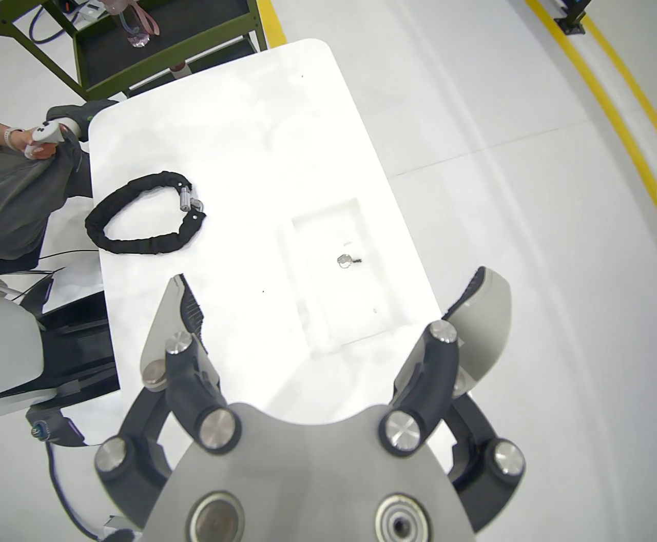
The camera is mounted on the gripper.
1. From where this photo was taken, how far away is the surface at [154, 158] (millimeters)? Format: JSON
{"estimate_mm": 512}
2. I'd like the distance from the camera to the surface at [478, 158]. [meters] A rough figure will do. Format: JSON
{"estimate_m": 1.10}
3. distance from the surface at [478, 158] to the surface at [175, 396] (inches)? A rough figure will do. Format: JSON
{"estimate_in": 55}
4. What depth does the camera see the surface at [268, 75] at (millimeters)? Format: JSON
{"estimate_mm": 530}
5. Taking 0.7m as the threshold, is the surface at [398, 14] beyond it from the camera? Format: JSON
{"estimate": true}
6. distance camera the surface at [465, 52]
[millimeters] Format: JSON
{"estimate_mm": 1201}
